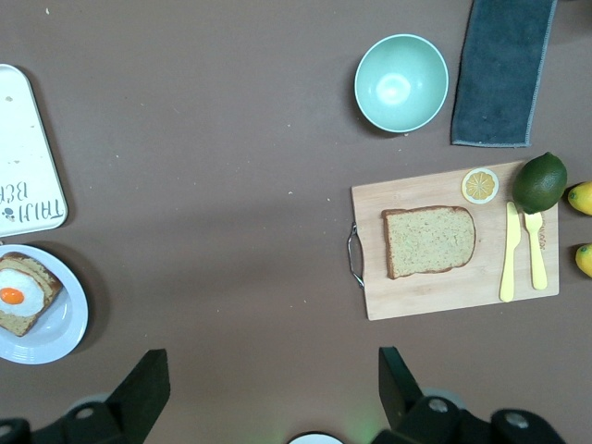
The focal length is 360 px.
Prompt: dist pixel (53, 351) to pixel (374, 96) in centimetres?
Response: 70.4

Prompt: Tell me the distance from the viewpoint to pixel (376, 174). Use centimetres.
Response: 58.7

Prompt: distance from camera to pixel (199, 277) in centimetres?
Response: 62.8

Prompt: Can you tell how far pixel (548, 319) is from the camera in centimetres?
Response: 62.6

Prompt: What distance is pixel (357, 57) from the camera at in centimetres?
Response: 55.2

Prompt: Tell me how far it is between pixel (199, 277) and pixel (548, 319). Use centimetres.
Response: 62.1

